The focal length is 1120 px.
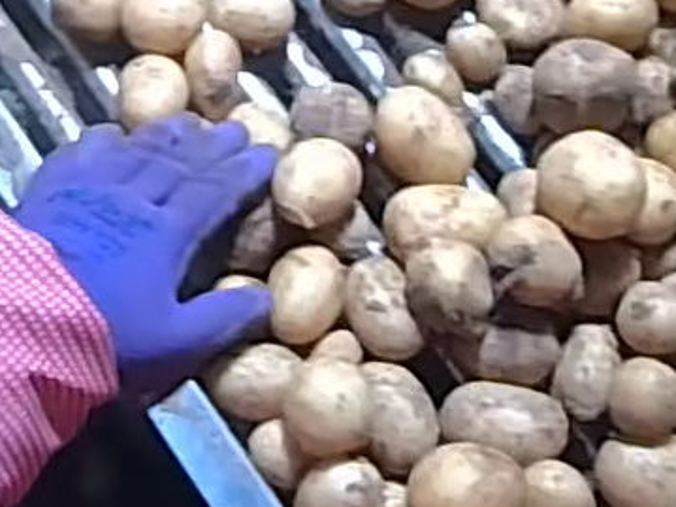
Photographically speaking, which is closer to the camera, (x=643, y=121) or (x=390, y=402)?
(x=390, y=402)

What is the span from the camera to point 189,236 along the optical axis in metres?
0.497

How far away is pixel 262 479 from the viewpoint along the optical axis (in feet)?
1.638

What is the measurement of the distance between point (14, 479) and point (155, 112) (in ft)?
0.689

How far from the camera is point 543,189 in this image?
533mm

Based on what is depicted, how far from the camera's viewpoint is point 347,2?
600 millimetres

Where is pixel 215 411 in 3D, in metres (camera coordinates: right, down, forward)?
(-0.055, 0.071, 0.497)

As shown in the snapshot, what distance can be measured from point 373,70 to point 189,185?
0.149 m

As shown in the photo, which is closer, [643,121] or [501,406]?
[501,406]

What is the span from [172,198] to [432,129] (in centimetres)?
13.4

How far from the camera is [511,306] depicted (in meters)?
0.522

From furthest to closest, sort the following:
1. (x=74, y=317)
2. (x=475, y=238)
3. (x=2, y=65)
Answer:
(x=2, y=65)
(x=475, y=238)
(x=74, y=317)

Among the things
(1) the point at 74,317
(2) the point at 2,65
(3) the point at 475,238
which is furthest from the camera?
(2) the point at 2,65

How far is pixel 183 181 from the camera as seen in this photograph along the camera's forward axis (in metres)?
0.510

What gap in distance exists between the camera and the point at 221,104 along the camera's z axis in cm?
57.1

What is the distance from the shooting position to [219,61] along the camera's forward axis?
0.567 metres

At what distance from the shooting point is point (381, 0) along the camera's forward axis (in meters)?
0.602

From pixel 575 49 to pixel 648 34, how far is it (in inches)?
2.18

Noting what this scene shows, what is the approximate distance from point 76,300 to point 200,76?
17.4 centimetres

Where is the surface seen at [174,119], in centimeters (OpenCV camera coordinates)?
(-7.9, -6.5, 54.2)

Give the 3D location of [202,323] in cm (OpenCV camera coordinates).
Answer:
(-6.0, 3.1, 49.1)

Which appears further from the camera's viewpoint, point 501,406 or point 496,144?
point 496,144

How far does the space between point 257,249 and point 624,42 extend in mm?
213
